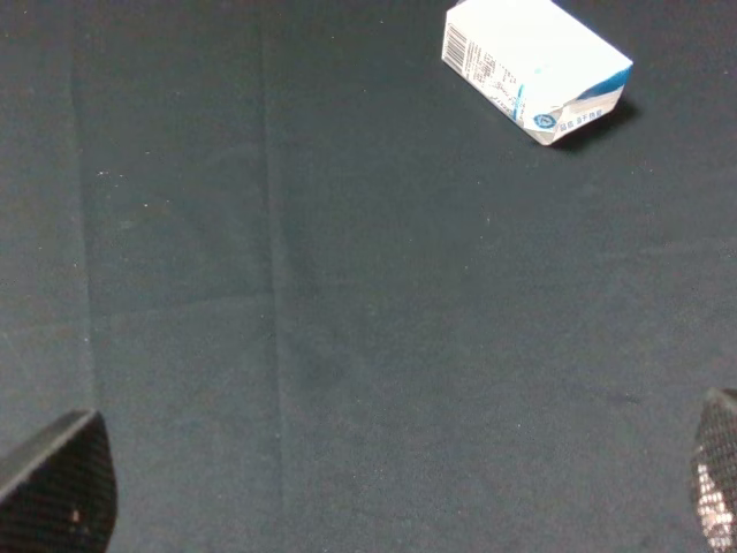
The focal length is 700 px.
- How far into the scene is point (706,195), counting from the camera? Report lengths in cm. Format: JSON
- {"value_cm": 44.1}
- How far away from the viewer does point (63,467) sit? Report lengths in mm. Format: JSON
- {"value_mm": 103}
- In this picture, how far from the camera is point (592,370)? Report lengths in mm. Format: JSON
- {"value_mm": 379}
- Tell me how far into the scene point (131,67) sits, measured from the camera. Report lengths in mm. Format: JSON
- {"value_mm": 505}
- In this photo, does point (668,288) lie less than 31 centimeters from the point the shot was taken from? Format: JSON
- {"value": false}
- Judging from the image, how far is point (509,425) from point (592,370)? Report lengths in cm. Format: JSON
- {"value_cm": 5.7}
